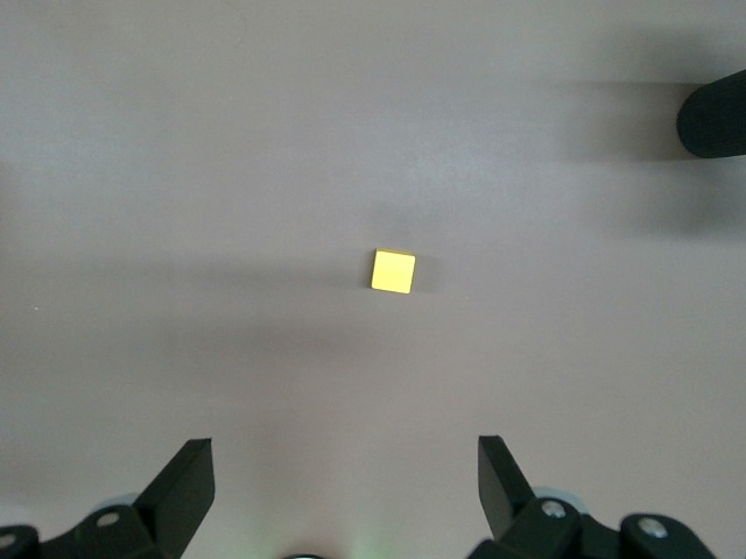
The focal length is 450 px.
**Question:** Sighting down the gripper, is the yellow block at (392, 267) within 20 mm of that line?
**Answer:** nope

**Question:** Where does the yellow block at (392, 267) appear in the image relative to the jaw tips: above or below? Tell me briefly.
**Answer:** The yellow block at (392, 267) appears above the jaw tips in the image.

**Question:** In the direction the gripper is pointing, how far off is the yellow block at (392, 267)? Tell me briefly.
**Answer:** 421 mm in the pointing direction.

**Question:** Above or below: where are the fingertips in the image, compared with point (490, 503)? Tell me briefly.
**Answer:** In the image, the fingertips are above point (490, 503).

